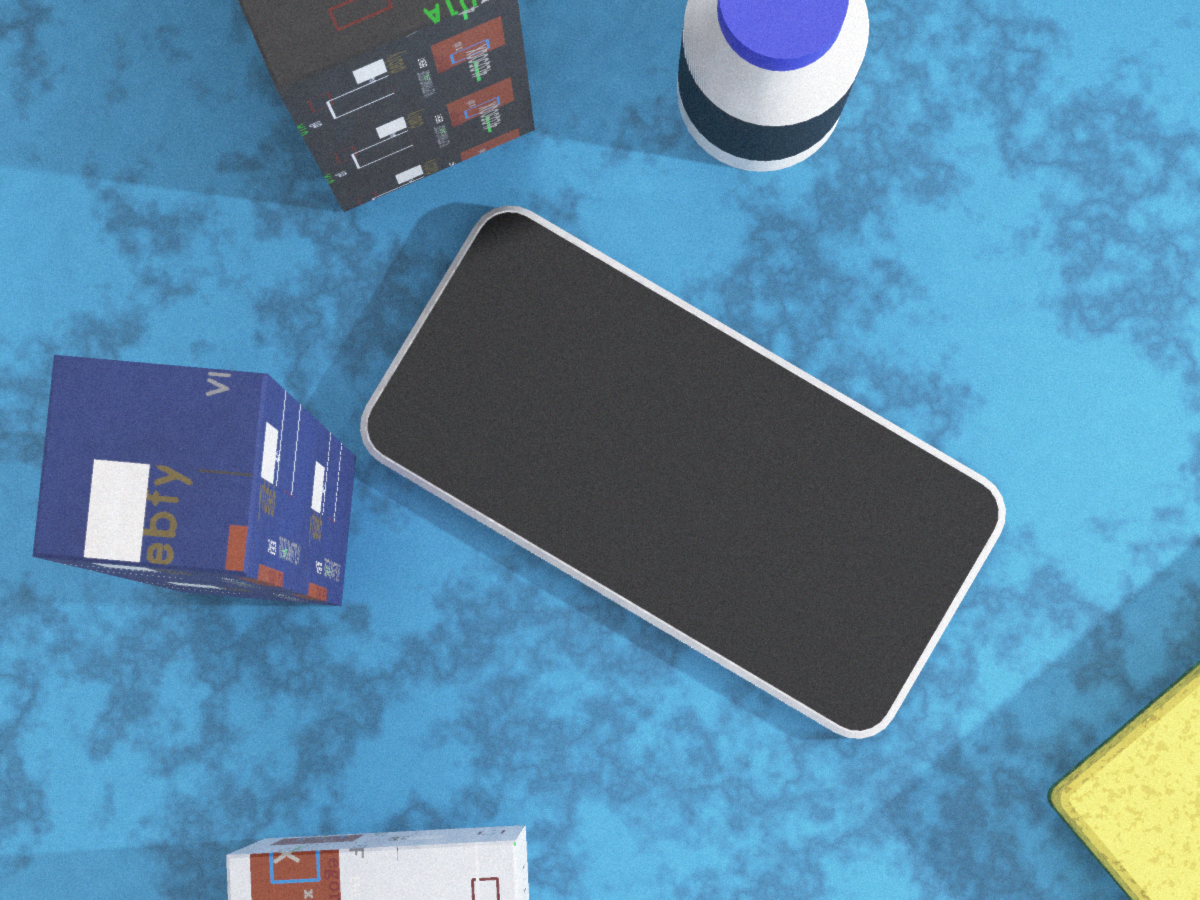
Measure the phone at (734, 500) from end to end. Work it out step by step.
Real size ≈ 15.8 cm
Edge pixels: (420, 315), (946, 626)
Size in the image = √((946 − 420)² + (626 − 315)²) = 611 px
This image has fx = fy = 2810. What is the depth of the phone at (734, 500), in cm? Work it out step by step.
Distance from the camera = focal length × real size / size in the image = 2810 × 15.8 / 611 = 72.7 cm
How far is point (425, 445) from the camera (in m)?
0.730
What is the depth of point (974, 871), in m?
0.728
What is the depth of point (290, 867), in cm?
65.3
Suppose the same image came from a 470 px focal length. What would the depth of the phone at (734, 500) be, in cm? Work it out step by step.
Distance from the camera = focal length × real size / size in the image = 470 × 15.8 / 611 = 12.2 cm
